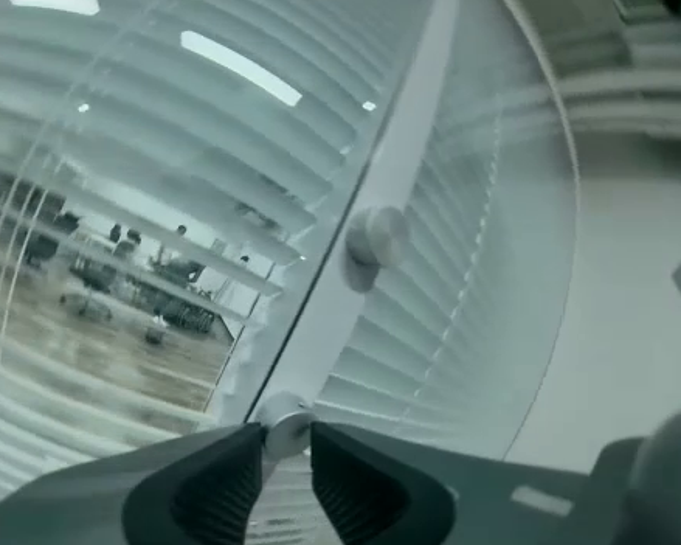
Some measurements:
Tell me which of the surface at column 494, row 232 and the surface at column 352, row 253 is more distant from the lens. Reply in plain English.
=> From the camera's viewpoint, the farther of the surface at column 494, row 232 and the surface at column 352, row 253 is the surface at column 494, row 232.
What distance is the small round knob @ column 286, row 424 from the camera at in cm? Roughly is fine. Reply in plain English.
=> From where the picture was taken, the small round knob @ column 286, row 424 is about 9 centimeters away.
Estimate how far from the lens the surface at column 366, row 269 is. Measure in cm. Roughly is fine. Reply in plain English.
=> The camera is separated from the surface at column 366, row 269 by 12 centimeters.
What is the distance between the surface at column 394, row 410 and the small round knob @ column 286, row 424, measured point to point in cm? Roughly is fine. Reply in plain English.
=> The Euclidean distance from the surface at column 394, row 410 to the small round knob @ column 286, row 424 measures 14 centimeters.
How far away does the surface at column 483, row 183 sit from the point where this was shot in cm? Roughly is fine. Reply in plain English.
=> Seen from the camera, the surface at column 483, row 183 lies at a depth of 25 centimeters.
